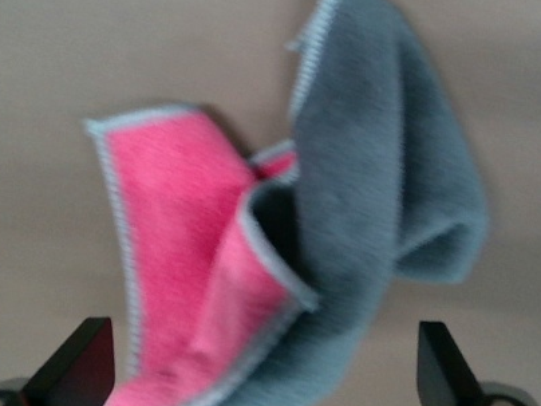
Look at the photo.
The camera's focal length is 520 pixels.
How far in the gripper's pointing direction does the towel at (264, 261) lie beyond the fingertips (cm)? Return JSON. Answer: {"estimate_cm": 1.1}
Horizontal and vertical move so the jaws point at the towel at (264, 261) (cm)? Return JSON. Count left and up as positive. Answer: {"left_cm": 0.2, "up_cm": 2.0}
